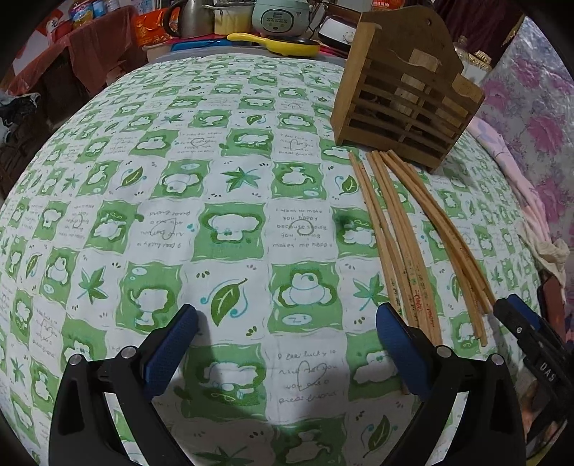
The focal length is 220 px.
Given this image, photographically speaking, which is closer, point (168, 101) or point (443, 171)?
point (168, 101)

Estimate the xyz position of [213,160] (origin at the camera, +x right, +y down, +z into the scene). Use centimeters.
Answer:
(-6.3, -7.1, 17.1)

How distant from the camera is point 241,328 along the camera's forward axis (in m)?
0.113

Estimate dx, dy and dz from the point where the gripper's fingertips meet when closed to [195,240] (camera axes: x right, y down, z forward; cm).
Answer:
(-5.9, -3.7, 0.2)

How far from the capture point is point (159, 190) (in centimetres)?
14.6

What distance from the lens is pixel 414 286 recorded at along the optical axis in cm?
14.2

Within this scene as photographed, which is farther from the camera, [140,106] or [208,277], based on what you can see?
[140,106]

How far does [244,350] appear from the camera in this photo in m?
0.107

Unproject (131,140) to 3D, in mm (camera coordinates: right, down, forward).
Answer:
(-166, -110, 171)

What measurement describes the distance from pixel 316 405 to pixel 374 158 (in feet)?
0.733

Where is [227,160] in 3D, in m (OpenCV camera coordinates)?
(-0.052, -0.071, 0.173)

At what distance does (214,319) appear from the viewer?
0.112 metres

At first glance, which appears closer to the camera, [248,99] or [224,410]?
[224,410]

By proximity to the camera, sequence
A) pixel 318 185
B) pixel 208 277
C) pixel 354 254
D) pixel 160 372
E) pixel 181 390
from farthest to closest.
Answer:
1. pixel 318 185
2. pixel 354 254
3. pixel 208 277
4. pixel 181 390
5. pixel 160 372

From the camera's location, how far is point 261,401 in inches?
3.72

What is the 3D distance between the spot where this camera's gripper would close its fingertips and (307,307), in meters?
0.013

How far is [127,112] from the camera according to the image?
0.200 metres

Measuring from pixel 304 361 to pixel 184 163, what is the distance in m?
0.173

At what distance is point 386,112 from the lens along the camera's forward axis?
0.175 meters

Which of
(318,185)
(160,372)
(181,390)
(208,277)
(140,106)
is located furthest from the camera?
(140,106)

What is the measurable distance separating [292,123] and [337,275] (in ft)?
0.577

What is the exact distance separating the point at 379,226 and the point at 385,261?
1.20 inches

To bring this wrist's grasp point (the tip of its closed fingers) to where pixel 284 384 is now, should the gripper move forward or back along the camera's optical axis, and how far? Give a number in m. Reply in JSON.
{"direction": "back", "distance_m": 0.029}

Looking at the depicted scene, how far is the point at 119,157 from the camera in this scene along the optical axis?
0.515 ft

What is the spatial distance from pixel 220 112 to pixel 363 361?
0.272 meters

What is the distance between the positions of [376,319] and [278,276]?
2.51 inches

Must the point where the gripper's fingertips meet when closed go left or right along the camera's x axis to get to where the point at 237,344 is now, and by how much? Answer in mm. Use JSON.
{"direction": "left", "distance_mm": 27}
